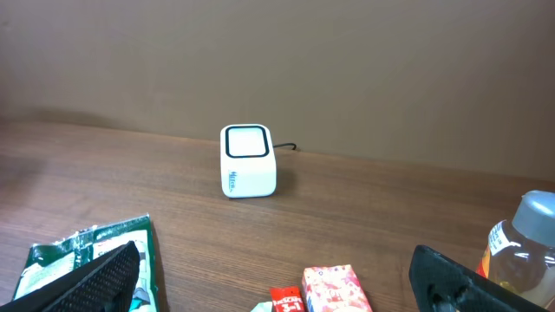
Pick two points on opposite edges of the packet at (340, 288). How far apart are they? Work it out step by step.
Actual span ≈ 5.6 cm
Edge pixels: (303, 288), (361, 288)
Span in pixels = 361 - 303 = 58 px
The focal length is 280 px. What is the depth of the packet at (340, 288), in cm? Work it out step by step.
Depth = focal length × actual span / span in pixels = 280 × 5.6 / 58 = 27.0 cm
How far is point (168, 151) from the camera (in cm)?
62.5
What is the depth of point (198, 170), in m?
0.548
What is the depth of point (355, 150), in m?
0.617
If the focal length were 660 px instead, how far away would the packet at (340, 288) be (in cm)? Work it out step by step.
Depth = focal length × actual span / span in pixels = 660 × 5.6 / 58 = 63.7 cm
